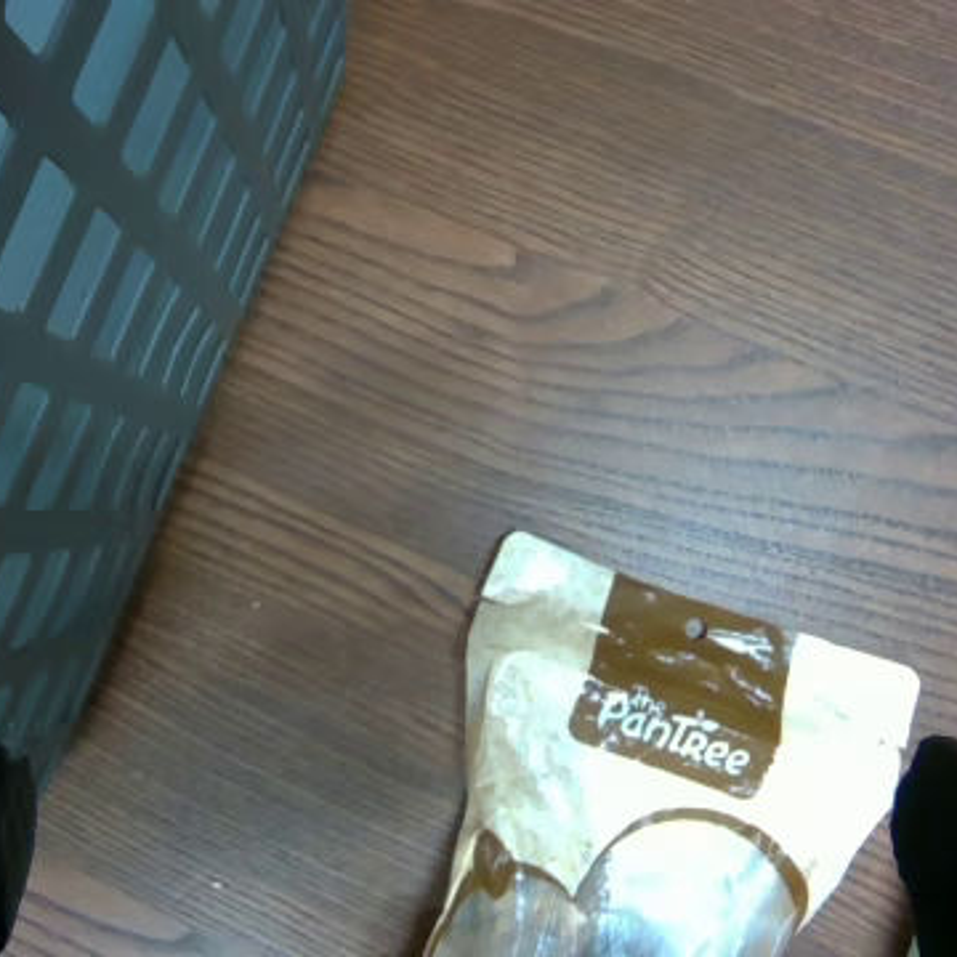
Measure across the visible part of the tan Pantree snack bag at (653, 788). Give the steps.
True size ≈ 14.3 cm
Edge pixels: (465, 742), (862, 841)
Apparent size = √((862 - 465)² + (841 - 742)²) = 409 px
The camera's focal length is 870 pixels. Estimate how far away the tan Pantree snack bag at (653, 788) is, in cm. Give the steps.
Depth = focal length × true size / apparent size = 870 × 14.3 / 409 = 30.4 cm
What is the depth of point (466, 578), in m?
0.324
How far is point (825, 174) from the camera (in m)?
0.329
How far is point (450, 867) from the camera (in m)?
0.317
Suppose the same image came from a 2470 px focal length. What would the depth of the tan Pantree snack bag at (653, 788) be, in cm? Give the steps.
Depth = focal length × true size / apparent size = 2470 × 14.3 / 409 = 86.4 cm
